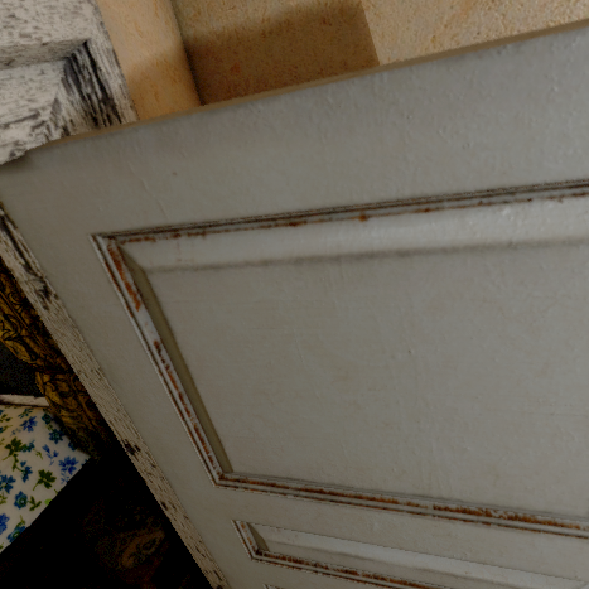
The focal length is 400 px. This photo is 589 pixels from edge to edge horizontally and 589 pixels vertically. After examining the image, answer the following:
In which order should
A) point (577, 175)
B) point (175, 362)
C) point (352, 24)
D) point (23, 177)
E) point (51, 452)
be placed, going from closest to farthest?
1. point (577, 175)
2. point (23, 177)
3. point (175, 362)
4. point (352, 24)
5. point (51, 452)

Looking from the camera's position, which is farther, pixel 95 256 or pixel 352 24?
pixel 352 24

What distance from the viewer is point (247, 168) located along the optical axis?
51 cm

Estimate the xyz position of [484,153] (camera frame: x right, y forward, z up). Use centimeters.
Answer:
(20, 44, 15)

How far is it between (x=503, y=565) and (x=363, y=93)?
3.22 feet

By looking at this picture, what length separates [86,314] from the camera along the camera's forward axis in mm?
745

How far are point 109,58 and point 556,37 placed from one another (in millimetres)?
662

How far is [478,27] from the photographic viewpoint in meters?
0.88

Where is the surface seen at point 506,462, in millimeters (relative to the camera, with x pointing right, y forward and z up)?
(353, 716, -281)

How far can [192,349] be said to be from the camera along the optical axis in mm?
734

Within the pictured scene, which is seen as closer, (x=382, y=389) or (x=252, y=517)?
(x=382, y=389)

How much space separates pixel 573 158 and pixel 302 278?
0.34 meters

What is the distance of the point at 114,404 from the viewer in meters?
0.96

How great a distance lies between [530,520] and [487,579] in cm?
24

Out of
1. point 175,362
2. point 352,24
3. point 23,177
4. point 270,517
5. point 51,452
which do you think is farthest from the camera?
point 51,452

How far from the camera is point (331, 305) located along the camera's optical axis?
0.61 m

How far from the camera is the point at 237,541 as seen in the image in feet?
3.78

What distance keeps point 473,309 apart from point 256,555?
1.04m

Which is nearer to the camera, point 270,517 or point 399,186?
point 399,186

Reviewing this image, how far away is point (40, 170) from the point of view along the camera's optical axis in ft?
1.90

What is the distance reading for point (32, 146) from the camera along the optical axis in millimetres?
581

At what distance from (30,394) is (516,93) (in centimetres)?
277

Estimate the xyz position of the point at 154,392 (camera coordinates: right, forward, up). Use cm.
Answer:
(-30, 84, -21)
